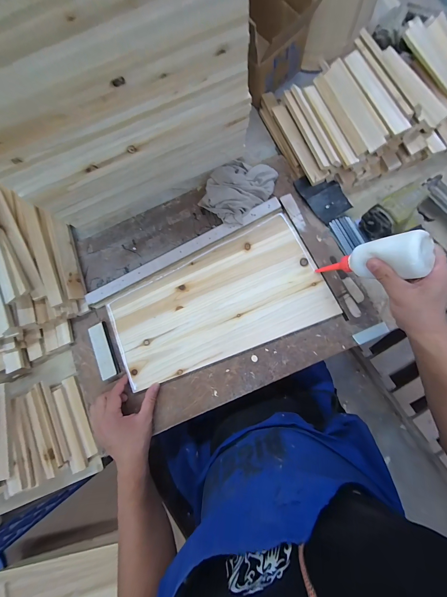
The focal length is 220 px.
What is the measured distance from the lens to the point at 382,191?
48.0 centimetres

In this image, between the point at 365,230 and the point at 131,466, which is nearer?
the point at 131,466

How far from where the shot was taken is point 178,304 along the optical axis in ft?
1.50

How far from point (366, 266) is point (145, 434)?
0.46 m

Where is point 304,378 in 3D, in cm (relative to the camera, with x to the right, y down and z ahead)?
(17.9, 17.8, 49.9)

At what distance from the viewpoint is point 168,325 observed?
1.496ft

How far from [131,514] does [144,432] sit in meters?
0.12

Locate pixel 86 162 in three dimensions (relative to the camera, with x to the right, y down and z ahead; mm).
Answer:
(-231, -229, 378)

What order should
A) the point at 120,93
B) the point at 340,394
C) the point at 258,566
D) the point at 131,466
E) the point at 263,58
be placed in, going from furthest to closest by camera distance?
the point at 340,394 > the point at 263,58 > the point at 131,466 > the point at 120,93 > the point at 258,566

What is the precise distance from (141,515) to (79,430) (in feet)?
0.63

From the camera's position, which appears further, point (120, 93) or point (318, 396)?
point (318, 396)

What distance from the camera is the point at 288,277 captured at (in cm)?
45.0

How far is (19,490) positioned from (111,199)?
22.04 inches

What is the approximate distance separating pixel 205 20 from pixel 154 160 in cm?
21.4

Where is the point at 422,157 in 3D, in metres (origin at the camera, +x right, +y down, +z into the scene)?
(0.402, -0.285, 0.453)

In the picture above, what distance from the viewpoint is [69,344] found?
47.5 cm

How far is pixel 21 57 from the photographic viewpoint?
0.27 metres

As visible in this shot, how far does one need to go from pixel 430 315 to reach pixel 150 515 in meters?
0.53

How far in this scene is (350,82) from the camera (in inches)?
17.25

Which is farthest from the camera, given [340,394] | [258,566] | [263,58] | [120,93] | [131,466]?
[340,394]

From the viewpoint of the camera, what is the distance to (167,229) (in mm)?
509

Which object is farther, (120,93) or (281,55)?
(281,55)

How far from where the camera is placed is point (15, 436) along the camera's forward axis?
39.9cm
